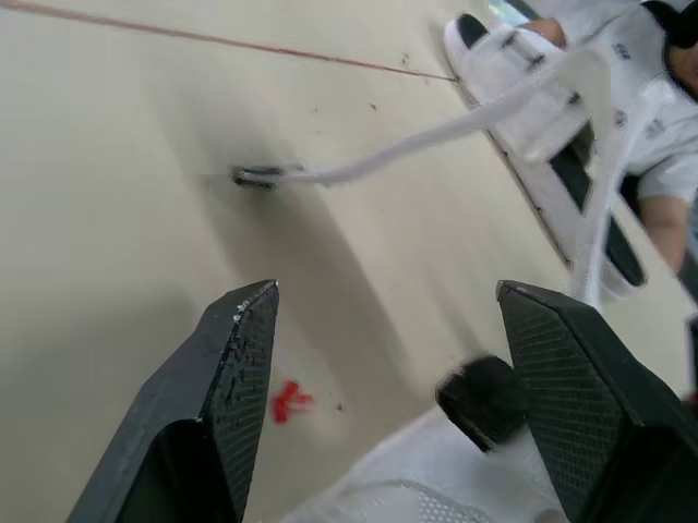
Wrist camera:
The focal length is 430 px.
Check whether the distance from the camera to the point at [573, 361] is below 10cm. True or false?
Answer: True
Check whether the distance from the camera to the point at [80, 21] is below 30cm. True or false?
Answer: True
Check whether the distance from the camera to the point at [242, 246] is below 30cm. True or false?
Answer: True
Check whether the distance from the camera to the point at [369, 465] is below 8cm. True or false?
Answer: False
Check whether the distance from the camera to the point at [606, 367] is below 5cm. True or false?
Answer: False
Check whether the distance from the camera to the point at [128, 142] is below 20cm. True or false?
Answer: True
